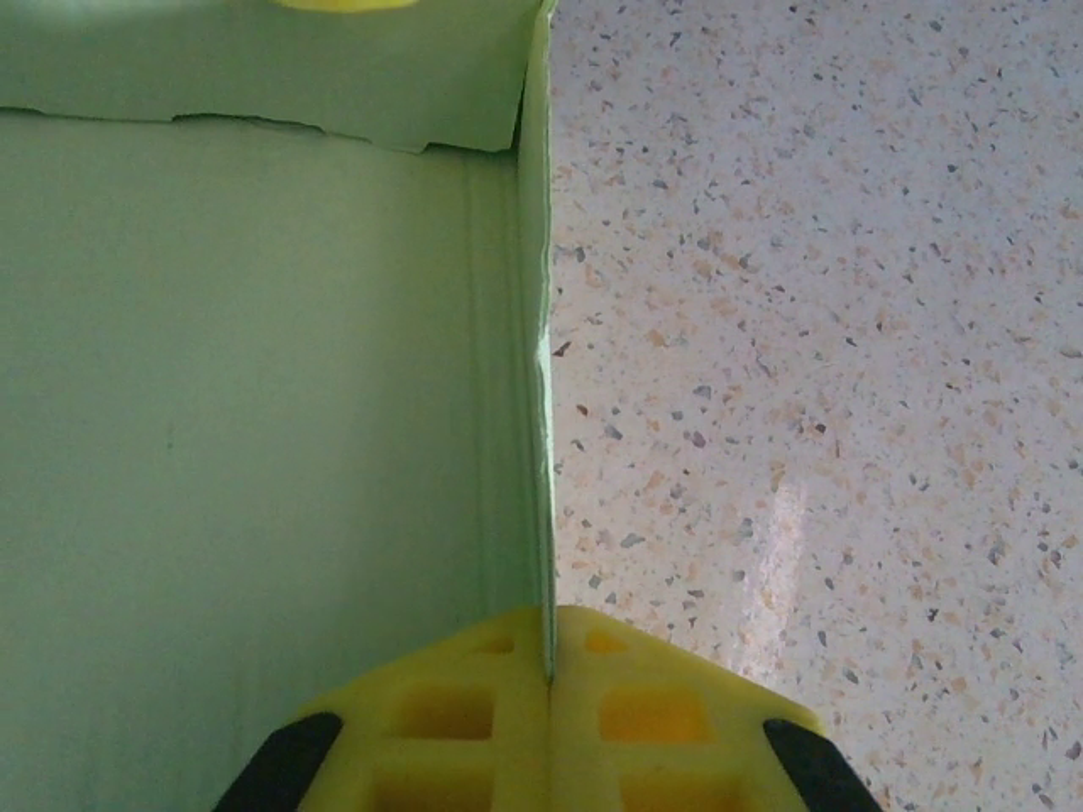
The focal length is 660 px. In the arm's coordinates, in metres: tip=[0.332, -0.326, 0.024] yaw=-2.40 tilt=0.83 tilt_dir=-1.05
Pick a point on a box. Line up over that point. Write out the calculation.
Box: pixel (276, 263)
Going straight down, the gripper lands at: (529, 644)
Offset right in the image ≈ -0.047 m
Offset up in the image ≈ 0.063 m
Image right, in the arm's axes = (cos(yaw), sin(yaw)) = (cos(-2.40), sin(-2.40)) = (-0.737, -0.675)
Image up, in the arm's axes = (-sin(yaw), cos(yaw)) = (0.675, -0.737)
Move = offset right × image right + offset up × image up = -0.047 × (-0.737, -0.675) + 0.063 × (0.675, -0.737) = (0.077, -0.015) m
Goal = tip + move = (0.332, -0.326) + (0.077, -0.015) = (0.409, -0.341) m
Distance to move = √(0.077² + (-0.015)²) = 0.078 m
Lined up already (within 0.02 m)? 0.078 ≥ 0.02, so no
